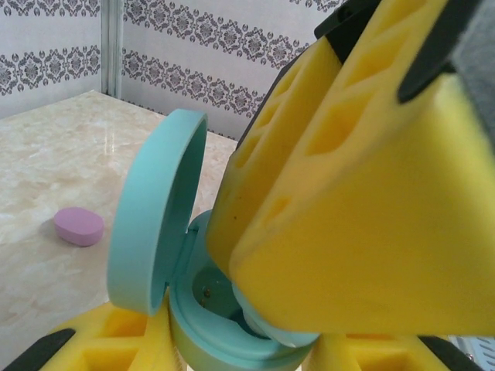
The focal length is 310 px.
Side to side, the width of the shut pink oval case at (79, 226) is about 5.9 centimeters.
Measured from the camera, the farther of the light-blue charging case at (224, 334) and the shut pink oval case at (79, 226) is the shut pink oval case.
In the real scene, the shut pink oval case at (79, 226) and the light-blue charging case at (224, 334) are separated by 35.5 centimeters, point to point.
